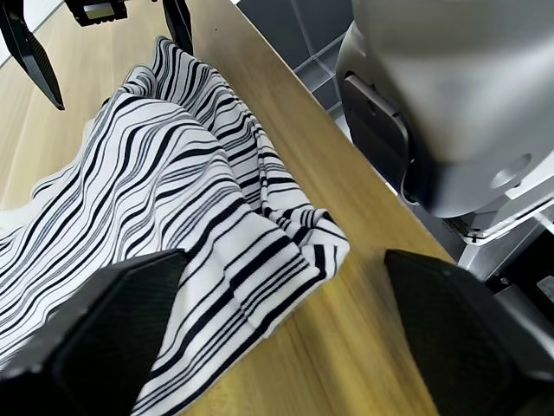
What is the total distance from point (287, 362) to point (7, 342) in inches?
6.95

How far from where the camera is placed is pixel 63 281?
0.497 feet

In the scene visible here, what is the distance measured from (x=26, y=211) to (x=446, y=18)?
11.33 inches

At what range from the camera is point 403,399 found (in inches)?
3.06

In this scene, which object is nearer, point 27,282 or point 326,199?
point 326,199

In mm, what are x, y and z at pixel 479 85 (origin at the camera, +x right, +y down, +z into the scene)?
(73, -51, 96)

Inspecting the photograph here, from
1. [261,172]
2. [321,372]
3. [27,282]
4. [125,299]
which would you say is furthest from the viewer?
[27,282]

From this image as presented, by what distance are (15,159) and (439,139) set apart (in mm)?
391

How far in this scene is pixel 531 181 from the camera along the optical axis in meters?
0.170

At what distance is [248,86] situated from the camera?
16.8 cm

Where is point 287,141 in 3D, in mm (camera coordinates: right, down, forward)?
(4, -44, 136)

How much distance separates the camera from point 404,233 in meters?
0.095

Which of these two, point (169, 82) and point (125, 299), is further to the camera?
point (169, 82)

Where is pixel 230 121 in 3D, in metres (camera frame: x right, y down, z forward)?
(-0.027, -0.056, 0.140)

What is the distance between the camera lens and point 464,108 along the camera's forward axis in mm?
101

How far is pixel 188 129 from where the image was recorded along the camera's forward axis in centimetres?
13.5

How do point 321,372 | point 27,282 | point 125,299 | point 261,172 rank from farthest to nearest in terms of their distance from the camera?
point 27,282, point 261,172, point 321,372, point 125,299

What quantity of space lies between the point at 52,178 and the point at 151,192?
14.3cm

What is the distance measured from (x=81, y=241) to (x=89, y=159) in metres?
0.055

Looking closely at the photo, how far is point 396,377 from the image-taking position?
80mm

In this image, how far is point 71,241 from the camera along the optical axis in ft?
0.539

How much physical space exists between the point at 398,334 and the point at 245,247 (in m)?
0.058

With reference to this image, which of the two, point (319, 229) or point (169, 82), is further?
point (169, 82)
